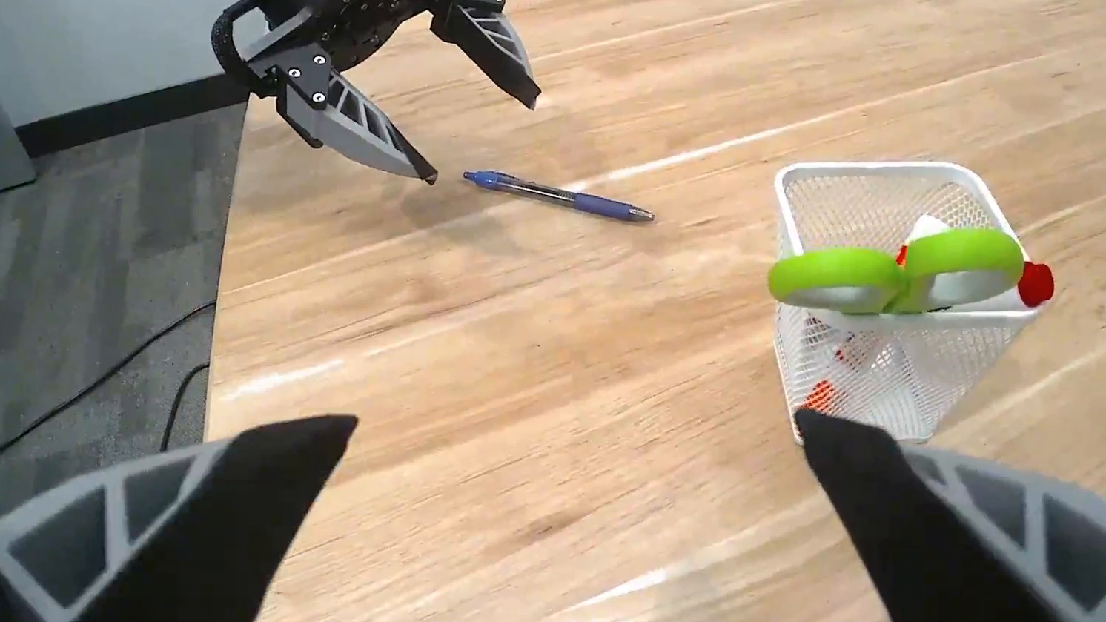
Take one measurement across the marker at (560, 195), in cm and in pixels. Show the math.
Actual size ≈ 14.0 cm
Endpoints: (464, 173), (654, 218)
Apparent size = √((654 − 464)² + (218 − 173)²) = 195 px
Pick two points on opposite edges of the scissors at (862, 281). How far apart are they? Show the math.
Actual size ≈ 7.2 cm
Endpoints: (772, 295), (1023, 257)
Apparent size = √((1023 − 772)² + (295 − 257)²) = 254 px
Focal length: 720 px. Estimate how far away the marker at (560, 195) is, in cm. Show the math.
Distance from the camera = focal length × actual size ÷ apparent size = 720 × 14.0 ÷ 195 = 51.7 cm
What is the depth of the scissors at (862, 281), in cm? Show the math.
Distance from the camera = focal length × actual size ÷ apparent size = 720 × 7.2 ÷ 254 = 20.4 cm
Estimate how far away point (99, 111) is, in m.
1.969
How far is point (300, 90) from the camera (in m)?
0.346
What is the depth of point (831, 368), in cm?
29.1
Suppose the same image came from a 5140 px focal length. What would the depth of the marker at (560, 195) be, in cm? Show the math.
Distance from the camera = focal length × actual size ÷ apparent size = 5140 × 14.0 ÷ 195 = 369.0 cm
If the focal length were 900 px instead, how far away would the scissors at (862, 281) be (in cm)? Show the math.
Distance from the camera = focal length × actual size ÷ apparent size = 900 × 7.2 ÷ 254 = 25.5 cm
